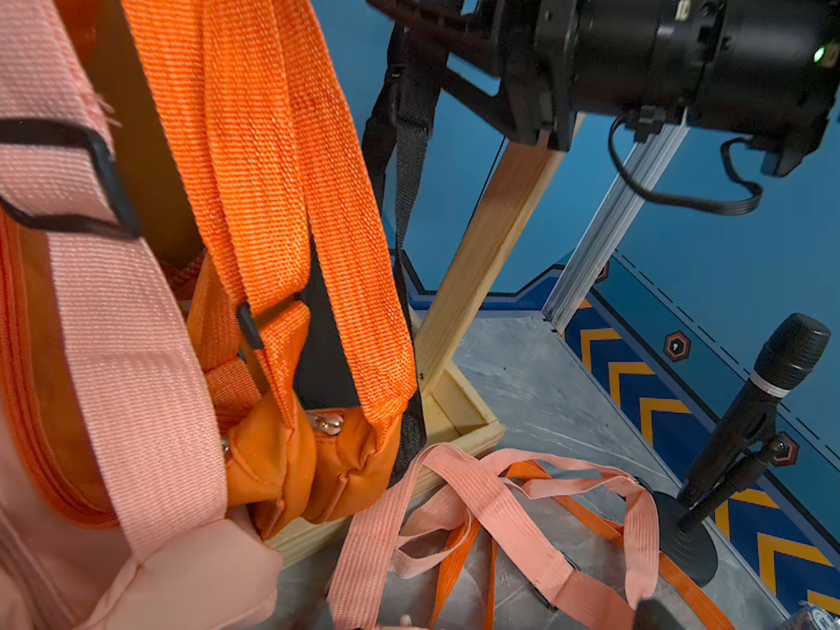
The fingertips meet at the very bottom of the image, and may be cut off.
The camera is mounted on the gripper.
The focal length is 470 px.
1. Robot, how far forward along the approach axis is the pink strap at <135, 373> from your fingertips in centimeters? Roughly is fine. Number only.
8
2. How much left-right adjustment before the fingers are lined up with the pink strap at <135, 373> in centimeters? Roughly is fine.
left: 12
